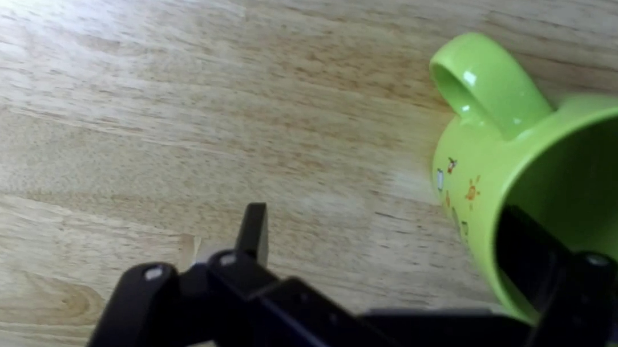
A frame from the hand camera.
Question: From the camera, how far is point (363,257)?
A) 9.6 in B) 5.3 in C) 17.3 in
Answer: A) 9.6 in

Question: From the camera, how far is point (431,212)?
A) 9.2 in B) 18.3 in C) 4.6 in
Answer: A) 9.2 in

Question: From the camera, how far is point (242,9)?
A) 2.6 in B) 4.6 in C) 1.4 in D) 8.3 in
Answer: D) 8.3 in

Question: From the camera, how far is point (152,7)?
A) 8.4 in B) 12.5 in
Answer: A) 8.4 in

